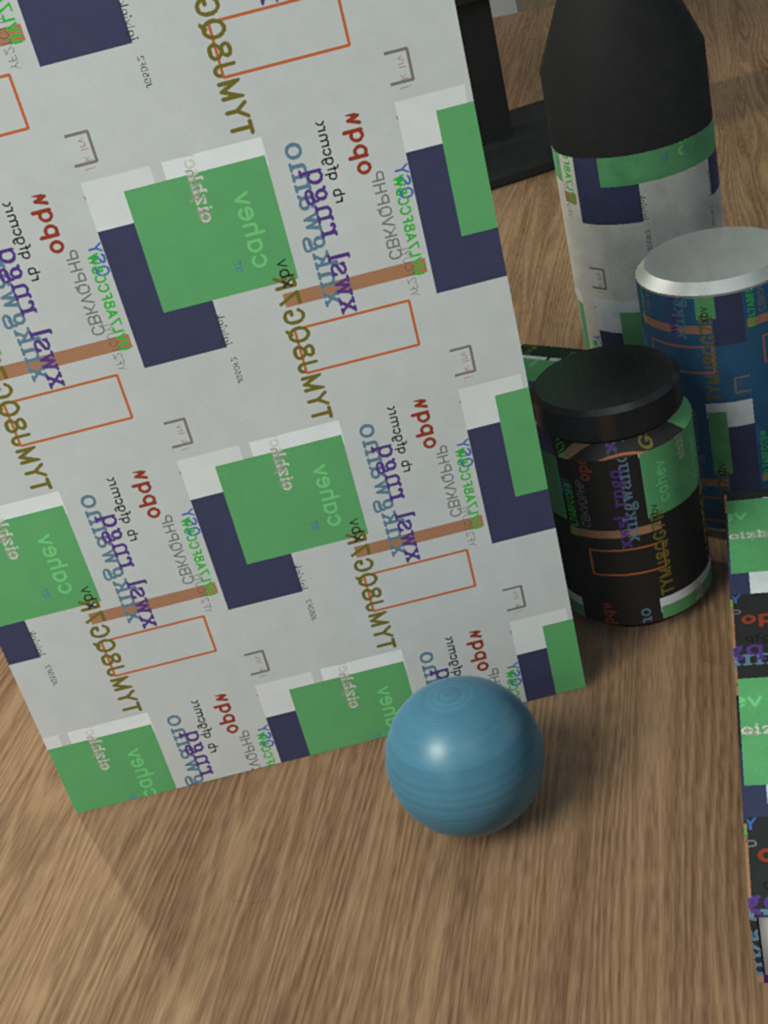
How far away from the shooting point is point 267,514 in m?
0.491

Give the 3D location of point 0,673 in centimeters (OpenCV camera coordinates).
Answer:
(-18.2, 7.7, 65.1)

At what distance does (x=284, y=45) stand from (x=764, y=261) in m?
0.237

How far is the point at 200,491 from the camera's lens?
0.484m

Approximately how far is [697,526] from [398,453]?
14.3cm

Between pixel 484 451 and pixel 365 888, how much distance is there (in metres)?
0.159

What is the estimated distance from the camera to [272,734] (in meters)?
0.540

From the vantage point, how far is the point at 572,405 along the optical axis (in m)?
0.525

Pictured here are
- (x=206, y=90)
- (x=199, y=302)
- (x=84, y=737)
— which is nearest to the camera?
(x=206, y=90)

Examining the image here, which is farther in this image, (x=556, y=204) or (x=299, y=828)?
(x=556, y=204)

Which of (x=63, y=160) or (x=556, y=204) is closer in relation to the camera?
(x=63, y=160)

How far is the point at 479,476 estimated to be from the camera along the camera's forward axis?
49.3cm

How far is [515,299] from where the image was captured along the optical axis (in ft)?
2.935

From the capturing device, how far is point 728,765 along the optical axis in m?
0.491

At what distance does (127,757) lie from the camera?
0.538 m

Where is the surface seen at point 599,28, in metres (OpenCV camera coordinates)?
(0.095, -0.212, 0.601)

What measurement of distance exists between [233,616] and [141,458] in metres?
0.073
